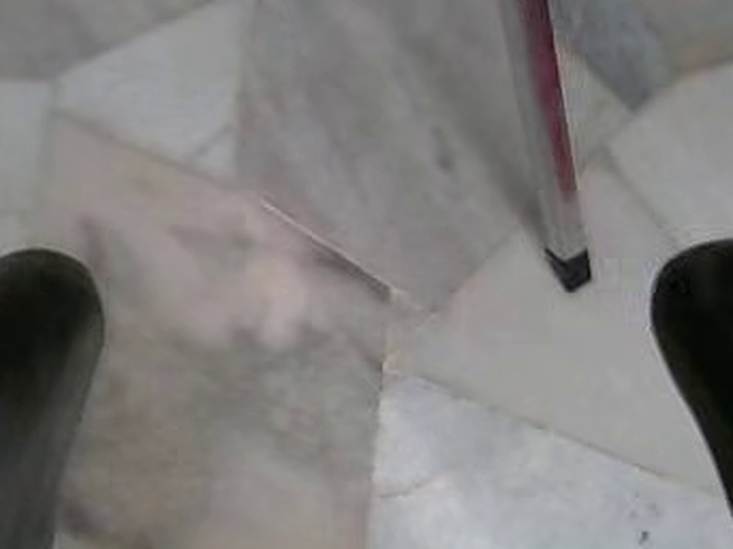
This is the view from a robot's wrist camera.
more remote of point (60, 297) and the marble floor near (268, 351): the marble floor near (268, 351)
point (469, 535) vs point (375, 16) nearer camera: point (469, 535)
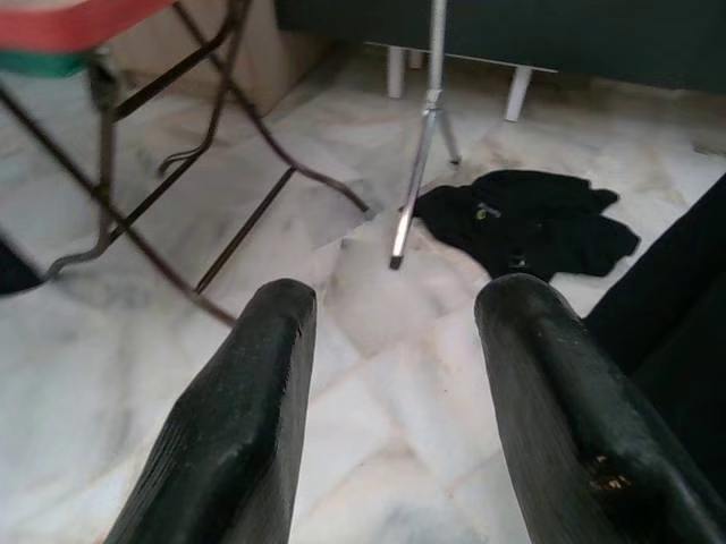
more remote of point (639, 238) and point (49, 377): point (639, 238)
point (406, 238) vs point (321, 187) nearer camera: point (406, 238)
